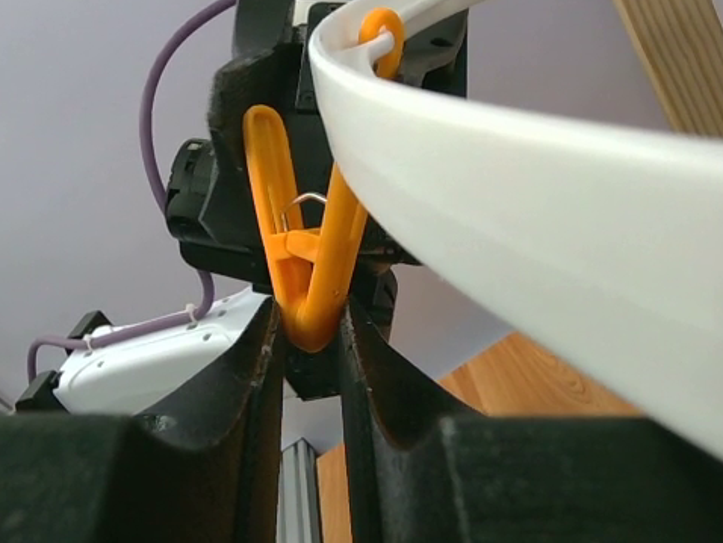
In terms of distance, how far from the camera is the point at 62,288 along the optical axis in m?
0.77

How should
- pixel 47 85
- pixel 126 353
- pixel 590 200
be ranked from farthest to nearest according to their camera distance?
pixel 47 85 > pixel 126 353 > pixel 590 200

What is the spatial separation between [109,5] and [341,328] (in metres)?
0.66

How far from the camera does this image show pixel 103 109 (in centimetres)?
68.1

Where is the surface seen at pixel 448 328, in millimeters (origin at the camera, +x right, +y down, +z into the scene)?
(126, 83, 881)

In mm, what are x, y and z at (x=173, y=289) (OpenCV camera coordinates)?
(-257, 25, 787)

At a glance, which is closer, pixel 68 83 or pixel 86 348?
pixel 86 348

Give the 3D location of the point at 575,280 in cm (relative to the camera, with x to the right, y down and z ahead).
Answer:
(2.3, 0.1, 6.5)

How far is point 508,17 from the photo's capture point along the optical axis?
2.316 ft

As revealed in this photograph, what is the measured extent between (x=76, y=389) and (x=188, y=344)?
0.10 metres

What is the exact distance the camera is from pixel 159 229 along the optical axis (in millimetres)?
749

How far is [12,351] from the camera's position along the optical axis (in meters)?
0.80

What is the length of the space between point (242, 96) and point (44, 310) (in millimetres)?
762

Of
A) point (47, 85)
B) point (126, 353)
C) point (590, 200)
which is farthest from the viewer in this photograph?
point (47, 85)

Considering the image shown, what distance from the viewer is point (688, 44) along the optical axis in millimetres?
385

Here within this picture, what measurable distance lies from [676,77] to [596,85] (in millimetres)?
390

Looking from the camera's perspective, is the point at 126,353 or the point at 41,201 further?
the point at 41,201

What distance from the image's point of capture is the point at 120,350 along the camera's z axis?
1.298ft

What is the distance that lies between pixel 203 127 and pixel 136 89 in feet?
0.30

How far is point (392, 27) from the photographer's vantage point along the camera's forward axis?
12.8cm

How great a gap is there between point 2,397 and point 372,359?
91.1cm

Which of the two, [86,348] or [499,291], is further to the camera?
[86,348]

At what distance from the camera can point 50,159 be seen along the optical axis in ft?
2.29
